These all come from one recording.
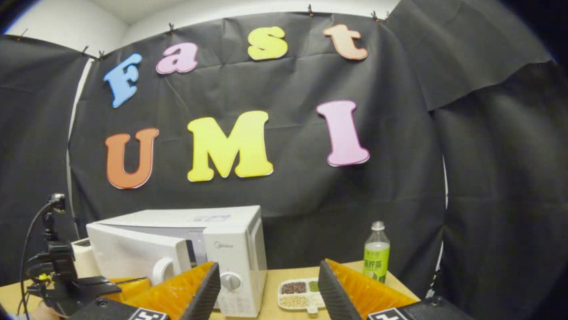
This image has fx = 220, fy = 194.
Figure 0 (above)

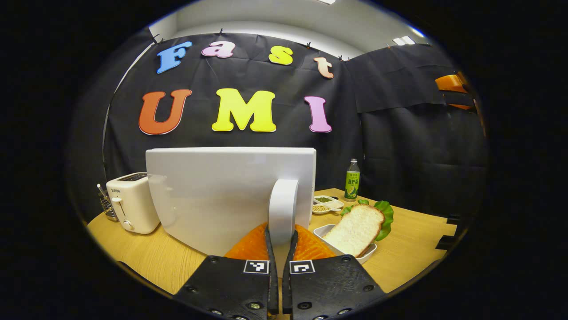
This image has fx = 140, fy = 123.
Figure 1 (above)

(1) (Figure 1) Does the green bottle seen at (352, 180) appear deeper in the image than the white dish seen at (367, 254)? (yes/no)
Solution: yes
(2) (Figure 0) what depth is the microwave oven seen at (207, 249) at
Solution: 33.9 cm
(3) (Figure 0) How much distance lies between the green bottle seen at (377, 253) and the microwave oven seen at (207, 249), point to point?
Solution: 36.5 cm
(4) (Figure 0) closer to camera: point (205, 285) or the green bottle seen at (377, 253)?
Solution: point (205, 285)
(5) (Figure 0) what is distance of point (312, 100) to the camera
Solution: 83.9 cm
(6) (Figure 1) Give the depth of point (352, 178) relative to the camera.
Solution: 54.0 cm
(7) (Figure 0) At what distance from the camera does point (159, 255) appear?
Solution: 28.4 cm
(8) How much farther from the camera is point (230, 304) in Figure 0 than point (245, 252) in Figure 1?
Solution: 25.2 cm
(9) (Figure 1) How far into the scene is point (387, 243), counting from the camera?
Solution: 21.8 cm
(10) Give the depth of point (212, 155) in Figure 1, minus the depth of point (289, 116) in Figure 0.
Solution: -69.4 cm
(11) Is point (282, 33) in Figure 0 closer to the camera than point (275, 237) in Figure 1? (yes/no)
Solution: no
